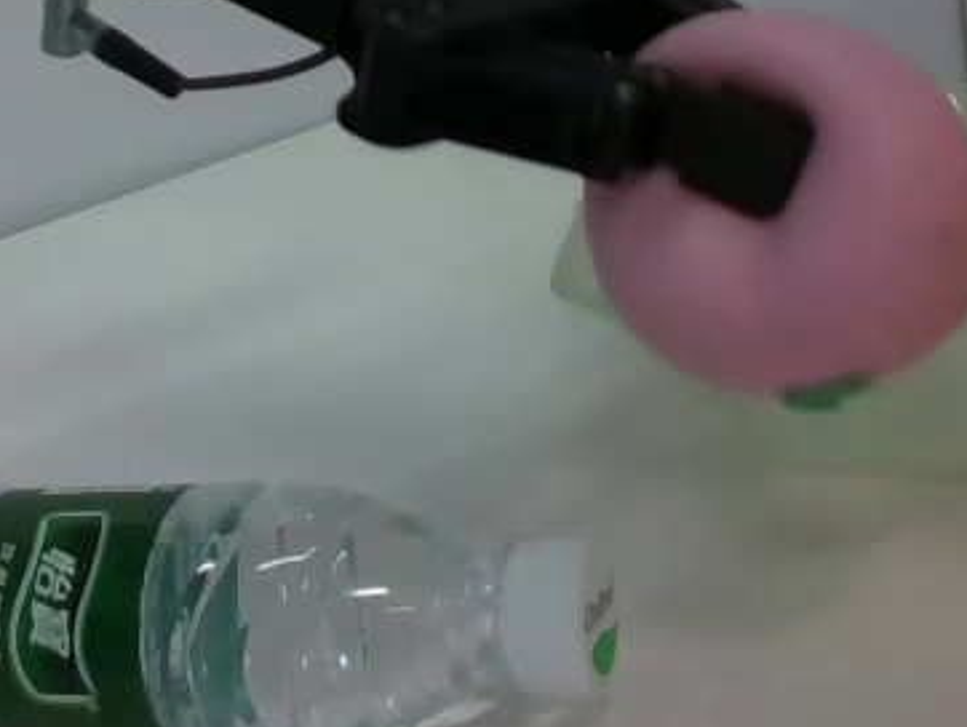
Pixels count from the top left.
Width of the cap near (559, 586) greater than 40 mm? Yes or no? No.
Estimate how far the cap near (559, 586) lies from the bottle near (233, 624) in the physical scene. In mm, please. 72 mm.
